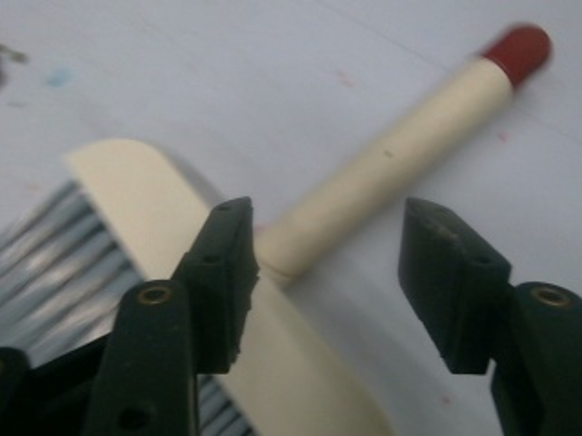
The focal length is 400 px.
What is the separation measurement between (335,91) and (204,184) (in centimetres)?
7.3

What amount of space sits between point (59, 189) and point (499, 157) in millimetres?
187

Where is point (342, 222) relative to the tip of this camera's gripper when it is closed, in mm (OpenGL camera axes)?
(10, 5, -41)

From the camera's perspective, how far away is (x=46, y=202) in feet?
0.550

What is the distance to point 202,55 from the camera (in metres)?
0.195

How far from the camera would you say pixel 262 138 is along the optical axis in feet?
0.570

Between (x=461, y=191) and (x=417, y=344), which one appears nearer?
(x=417, y=344)

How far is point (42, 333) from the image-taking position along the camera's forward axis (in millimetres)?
146

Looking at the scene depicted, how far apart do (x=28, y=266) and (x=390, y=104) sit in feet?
0.544

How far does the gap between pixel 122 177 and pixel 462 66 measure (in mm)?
157

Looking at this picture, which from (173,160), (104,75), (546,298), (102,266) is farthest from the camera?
(104,75)

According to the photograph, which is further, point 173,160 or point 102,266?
point 173,160

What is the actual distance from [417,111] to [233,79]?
86 mm

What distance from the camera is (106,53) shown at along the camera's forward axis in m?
0.199

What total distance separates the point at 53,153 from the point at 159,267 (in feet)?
0.311

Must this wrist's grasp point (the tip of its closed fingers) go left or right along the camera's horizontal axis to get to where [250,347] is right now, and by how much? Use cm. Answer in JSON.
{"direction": "left", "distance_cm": 2.2}

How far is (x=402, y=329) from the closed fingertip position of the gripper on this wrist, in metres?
0.052

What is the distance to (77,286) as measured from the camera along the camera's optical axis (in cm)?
15.2

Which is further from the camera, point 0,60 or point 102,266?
point 0,60

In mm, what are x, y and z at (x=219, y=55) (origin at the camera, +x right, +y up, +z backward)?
(-35, 80, -194)

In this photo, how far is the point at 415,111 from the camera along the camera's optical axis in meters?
0.163

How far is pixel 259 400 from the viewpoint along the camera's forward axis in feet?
0.373

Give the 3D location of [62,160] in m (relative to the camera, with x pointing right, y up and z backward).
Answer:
(-0.101, 0.026, -0.176)

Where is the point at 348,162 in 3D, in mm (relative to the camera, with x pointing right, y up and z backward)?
(24, 23, -162)

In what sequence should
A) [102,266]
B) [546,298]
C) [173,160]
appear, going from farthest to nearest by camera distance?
[173,160]
[102,266]
[546,298]

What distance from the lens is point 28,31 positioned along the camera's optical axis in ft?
0.684

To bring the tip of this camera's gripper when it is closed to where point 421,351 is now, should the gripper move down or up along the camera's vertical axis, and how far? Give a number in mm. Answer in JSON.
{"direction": "down", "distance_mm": 40}
